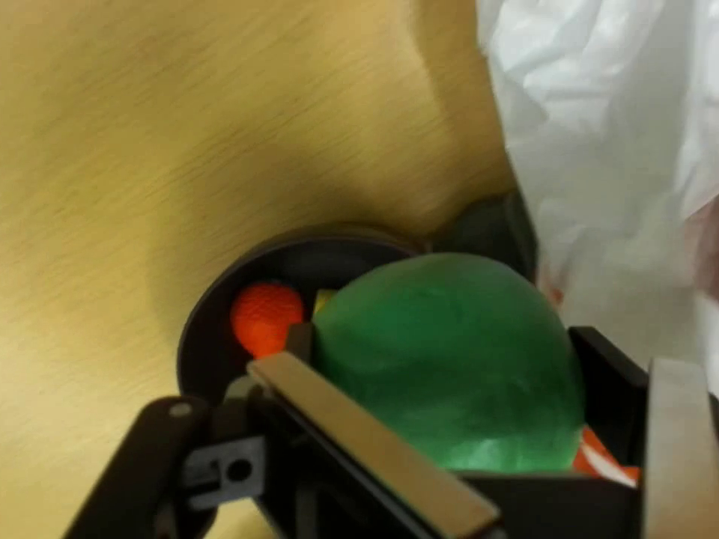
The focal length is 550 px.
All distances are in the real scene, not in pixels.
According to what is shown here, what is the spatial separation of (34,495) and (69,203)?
25.5 centimetres

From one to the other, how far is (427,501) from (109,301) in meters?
0.32

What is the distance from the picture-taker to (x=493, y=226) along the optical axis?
32.3 centimetres

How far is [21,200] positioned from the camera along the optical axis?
31.2 cm

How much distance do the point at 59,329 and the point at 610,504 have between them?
35.6cm

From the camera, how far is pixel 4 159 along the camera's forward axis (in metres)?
0.30

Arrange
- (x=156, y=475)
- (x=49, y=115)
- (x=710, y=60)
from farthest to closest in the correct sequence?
(x=49, y=115), (x=710, y=60), (x=156, y=475)

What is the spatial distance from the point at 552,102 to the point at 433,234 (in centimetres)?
13.0

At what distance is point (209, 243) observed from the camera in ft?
1.10

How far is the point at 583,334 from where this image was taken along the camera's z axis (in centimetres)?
15.7

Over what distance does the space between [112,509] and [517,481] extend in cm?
6.5

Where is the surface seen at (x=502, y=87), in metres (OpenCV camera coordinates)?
(0.060, -0.076, 0.234)

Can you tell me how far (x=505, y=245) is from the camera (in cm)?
32.5

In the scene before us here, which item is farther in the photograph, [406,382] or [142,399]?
[142,399]

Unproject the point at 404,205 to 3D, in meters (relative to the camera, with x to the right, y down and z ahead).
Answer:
(0.027, -0.039, 0.334)

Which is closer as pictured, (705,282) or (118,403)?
(705,282)

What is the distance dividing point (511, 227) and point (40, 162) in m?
0.27

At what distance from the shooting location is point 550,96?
0.23m

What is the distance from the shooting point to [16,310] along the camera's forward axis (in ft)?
1.13

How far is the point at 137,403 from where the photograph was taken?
15.28 inches

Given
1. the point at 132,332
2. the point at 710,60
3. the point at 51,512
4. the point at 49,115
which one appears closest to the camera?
the point at 710,60

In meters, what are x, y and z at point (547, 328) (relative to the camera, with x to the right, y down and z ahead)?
(0.048, 0.015, 0.142)

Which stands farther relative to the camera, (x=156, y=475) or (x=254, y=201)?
(x=254, y=201)
